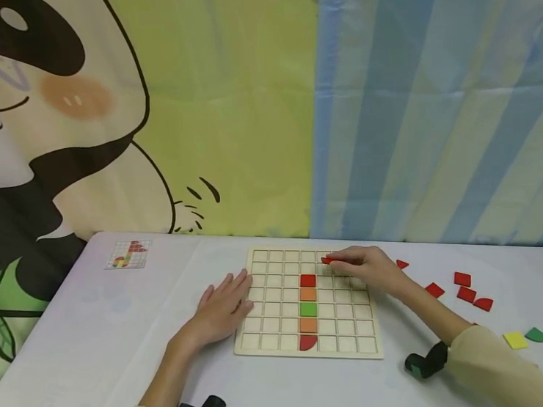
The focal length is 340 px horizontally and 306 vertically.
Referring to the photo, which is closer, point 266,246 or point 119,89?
point 119,89

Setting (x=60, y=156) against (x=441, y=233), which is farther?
(x=441, y=233)

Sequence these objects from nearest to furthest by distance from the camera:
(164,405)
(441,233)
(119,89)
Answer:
(164,405) → (119,89) → (441,233)

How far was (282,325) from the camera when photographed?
20.71 inches

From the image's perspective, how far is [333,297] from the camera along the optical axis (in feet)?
1.83

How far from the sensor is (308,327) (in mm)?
519

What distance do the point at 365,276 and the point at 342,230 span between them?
14.0 centimetres

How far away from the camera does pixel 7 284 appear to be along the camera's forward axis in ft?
1.75

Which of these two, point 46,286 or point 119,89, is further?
point 46,286

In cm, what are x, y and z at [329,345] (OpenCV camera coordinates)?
(8.7, 23.5, 49.9)

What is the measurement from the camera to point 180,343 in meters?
0.45

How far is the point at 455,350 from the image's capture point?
0.40 meters

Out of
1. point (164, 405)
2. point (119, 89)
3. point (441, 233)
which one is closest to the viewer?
point (164, 405)

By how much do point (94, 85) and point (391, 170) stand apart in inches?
17.02

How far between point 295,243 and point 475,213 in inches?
12.78

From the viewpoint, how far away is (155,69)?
431 millimetres

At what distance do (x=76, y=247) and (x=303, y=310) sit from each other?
17.45 inches

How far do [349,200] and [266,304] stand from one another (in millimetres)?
235

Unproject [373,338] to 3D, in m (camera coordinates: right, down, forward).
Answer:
(0.154, 0.226, 0.503)

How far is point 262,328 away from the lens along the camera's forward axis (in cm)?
52.6

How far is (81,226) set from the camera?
708 millimetres

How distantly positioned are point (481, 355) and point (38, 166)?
684mm

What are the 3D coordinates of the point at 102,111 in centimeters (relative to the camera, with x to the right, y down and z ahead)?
(-23.4, -14.2, 49.5)
